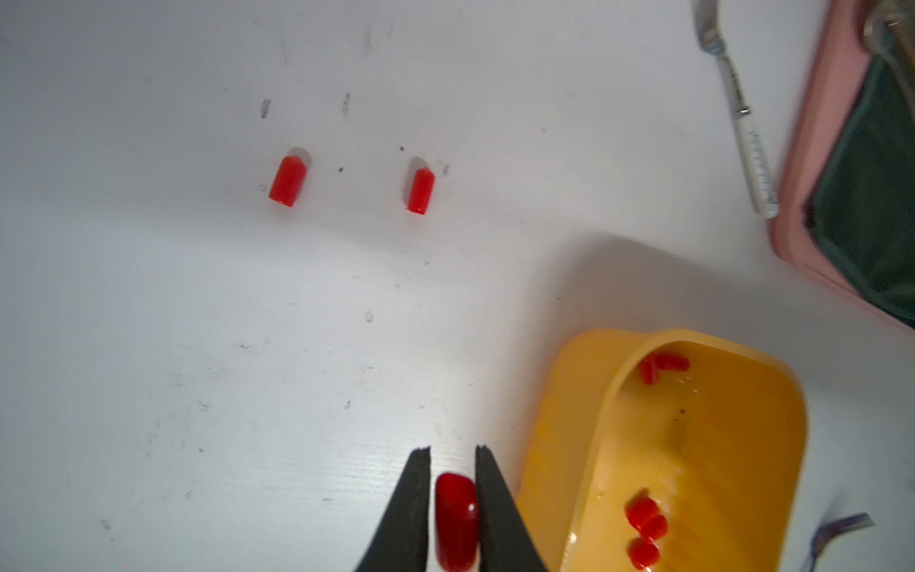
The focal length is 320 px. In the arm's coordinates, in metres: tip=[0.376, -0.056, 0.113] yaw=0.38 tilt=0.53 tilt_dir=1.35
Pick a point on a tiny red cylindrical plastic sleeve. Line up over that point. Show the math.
Tiny red cylindrical plastic sleeve: pixel (424, 179)
Where the gripper would land: (452, 461)
Offset right in the picture ≈ 0.013 m (as if seen from straight overhead; perspective puts the point's pixel left of the landing spot)
Offset up in the picture ≈ 0.100 m
Picture right, in the arm's axes = (cos(yaw), sin(yaw)) = (cos(0.38), sin(0.38)) = (0.929, 0.371)
Picture up, in the arm's axes = (-sin(yaw), cos(yaw)) = (-0.371, 0.929)
Move = offset right × picture right + offset up × picture up = 0.013 × (0.929, 0.371) + 0.100 × (-0.371, 0.929) = (-0.025, 0.098) m
New position = tip + move = (0.376, -0.056) + (-0.025, 0.098) = (0.351, 0.042) m
Length of the move = √((-0.025)² + 0.098²) = 0.101 m
Lined up already (within 0.02 m)? 0.101 ≥ 0.02, so no
